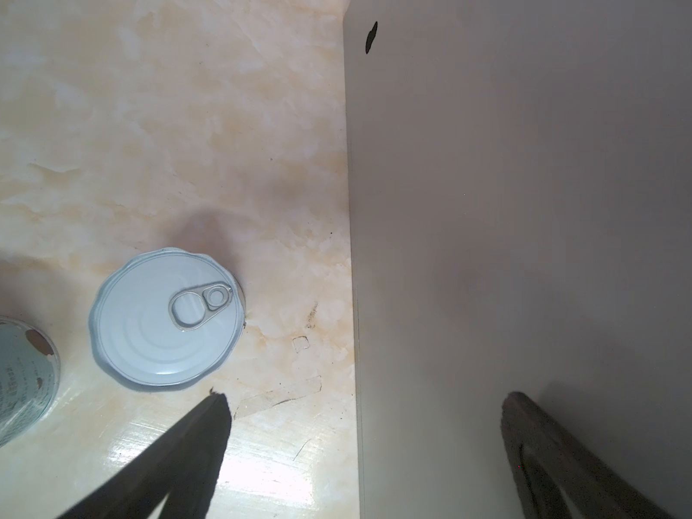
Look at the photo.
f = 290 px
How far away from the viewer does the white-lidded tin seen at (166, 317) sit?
approx. 16.9 centimetres

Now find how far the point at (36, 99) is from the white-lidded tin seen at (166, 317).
approx. 17.7 centimetres

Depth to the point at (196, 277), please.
approx. 17.5 centimetres

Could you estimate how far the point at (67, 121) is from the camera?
approx. 21.1 centimetres

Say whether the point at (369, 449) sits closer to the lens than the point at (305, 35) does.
yep

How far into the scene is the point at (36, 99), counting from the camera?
approx. 20.7 centimetres

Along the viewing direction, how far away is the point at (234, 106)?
approx. 24.8 centimetres

